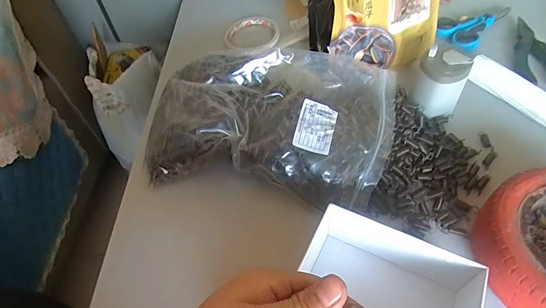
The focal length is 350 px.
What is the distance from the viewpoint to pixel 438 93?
438 mm

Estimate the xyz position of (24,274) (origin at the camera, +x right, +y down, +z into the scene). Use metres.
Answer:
(-0.451, 0.218, 0.644)

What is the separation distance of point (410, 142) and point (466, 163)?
72 millimetres

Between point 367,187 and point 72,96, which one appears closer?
point 367,187

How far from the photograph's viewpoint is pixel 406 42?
46.4 cm

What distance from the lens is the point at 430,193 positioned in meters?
0.39

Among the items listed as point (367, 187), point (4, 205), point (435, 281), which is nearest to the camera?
point (435, 281)

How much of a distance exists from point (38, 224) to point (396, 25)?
27.09 inches

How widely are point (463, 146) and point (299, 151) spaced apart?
0.20 metres

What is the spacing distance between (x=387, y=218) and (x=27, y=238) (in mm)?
626

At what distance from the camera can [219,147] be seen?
38.6 centimetres

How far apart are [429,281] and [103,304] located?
316 mm

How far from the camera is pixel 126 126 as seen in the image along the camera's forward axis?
2.332 ft

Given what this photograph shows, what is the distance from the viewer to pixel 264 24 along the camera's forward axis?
59.2 cm

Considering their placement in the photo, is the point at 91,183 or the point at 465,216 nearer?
the point at 465,216

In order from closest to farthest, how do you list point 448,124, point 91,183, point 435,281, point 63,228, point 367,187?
point 435,281, point 367,187, point 448,124, point 63,228, point 91,183

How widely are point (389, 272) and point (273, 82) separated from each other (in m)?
0.24

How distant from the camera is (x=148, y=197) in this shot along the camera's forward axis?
42.2cm

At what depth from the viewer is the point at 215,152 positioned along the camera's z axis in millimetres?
390

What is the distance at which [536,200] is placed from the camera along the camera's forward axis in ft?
1.07

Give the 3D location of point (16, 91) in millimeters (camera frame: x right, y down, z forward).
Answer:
(-399, -98, 553)

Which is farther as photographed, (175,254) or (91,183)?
(91,183)

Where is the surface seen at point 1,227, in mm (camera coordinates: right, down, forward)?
(-447, 120, 586)
